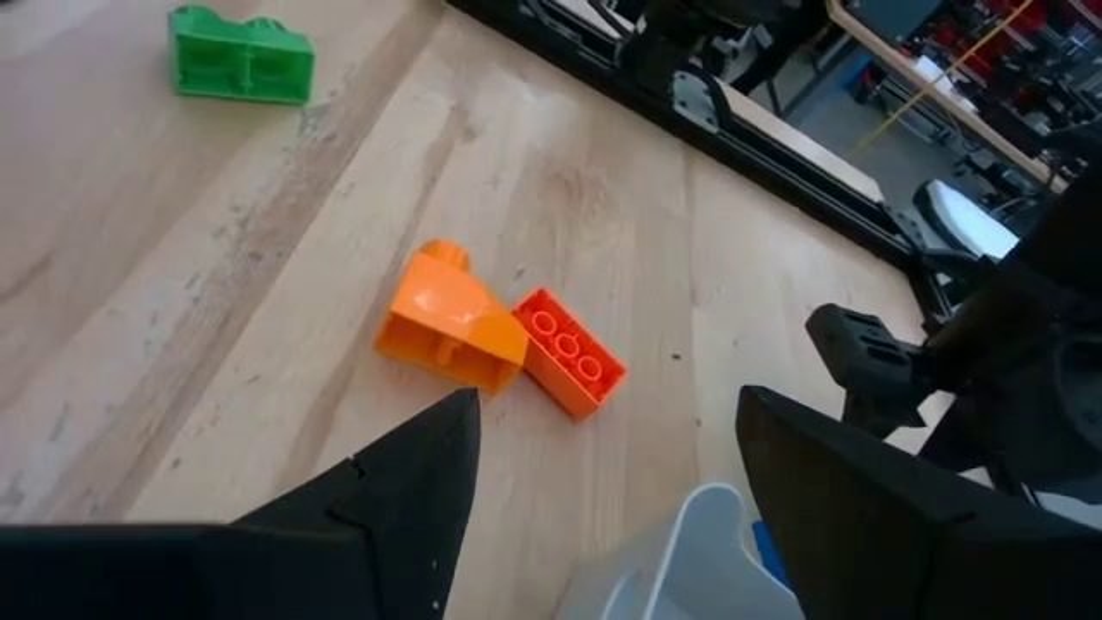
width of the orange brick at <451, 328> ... 6.3 cm
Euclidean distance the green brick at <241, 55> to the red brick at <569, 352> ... 22.3 cm
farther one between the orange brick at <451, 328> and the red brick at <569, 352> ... the red brick
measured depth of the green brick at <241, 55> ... 27.9 cm
